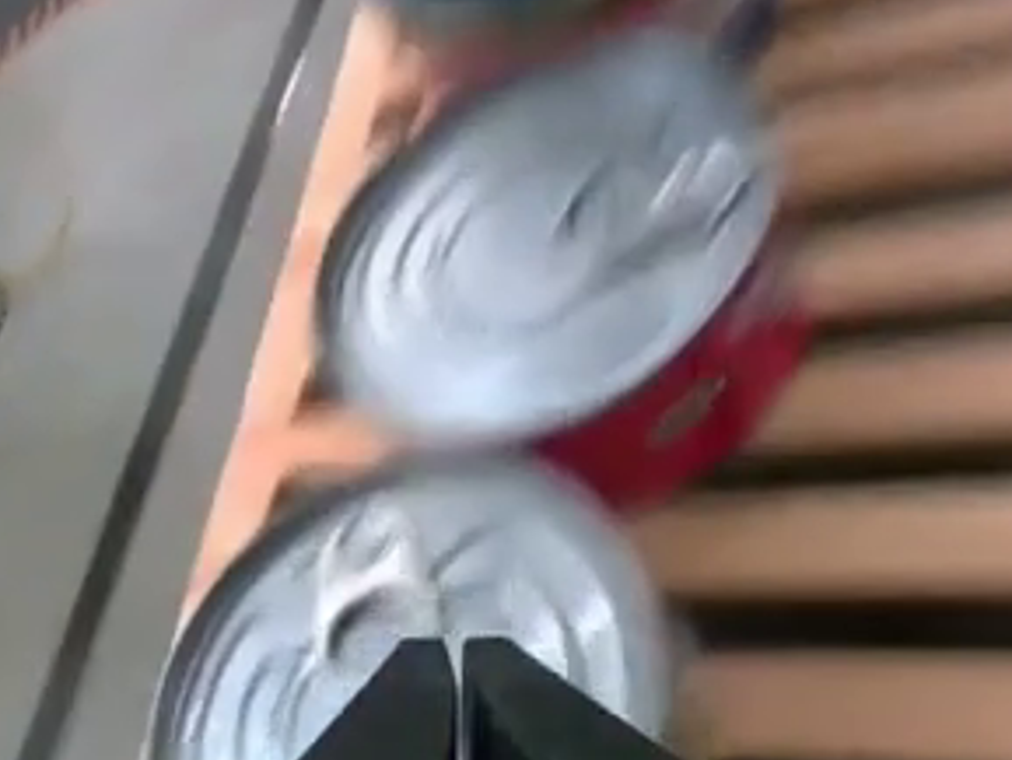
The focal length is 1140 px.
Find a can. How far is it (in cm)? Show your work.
Location: (558, 313)
Opposite edges: (329, 382), (779, 214)
Apparent span = √((779 − 329)² + (382 − 214)²) = 480 px
Real span ≈ 7.8 cm
Distance = focal length × real span ÷ apparent span = 1140 × 7.8 ÷ 480 = 18.5 cm
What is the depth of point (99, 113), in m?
2.421
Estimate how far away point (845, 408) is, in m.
0.185
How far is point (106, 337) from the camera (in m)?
2.034
